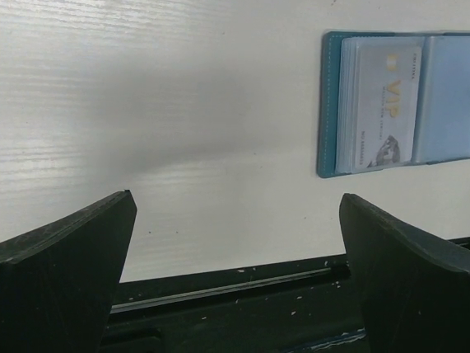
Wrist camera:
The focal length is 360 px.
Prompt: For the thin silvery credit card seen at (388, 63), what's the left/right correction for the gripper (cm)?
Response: right by 10.1

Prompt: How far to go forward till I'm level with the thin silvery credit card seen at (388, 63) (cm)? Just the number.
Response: 12.8

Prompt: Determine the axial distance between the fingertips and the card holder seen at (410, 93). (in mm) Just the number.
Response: 123

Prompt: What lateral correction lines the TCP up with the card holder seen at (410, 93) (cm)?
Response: right by 12.2

